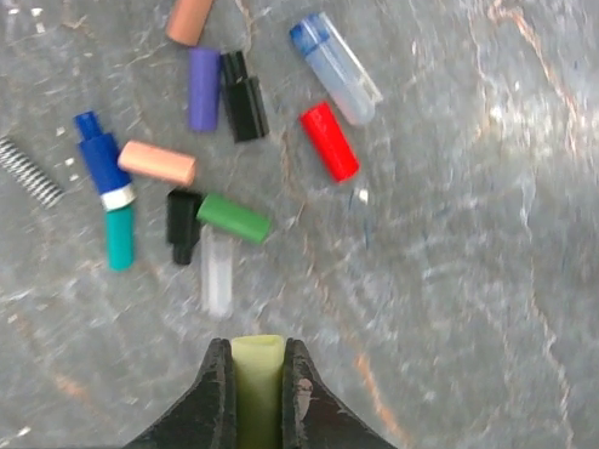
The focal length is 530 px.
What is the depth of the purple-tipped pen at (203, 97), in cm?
19.6
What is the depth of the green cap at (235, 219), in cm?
23.0
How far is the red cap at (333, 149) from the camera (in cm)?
20.6
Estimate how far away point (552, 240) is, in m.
0.21
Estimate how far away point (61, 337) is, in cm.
28.6
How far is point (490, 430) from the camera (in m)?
0.26
